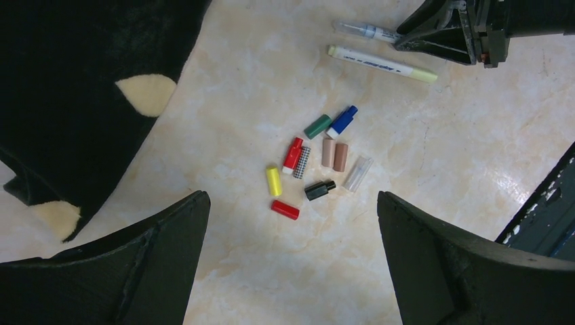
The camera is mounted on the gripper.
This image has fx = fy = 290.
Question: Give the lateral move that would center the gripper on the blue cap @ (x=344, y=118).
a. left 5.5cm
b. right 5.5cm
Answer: b. right 5.5cm

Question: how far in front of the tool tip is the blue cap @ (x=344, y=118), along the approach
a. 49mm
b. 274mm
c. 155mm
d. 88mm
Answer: c. 155mm

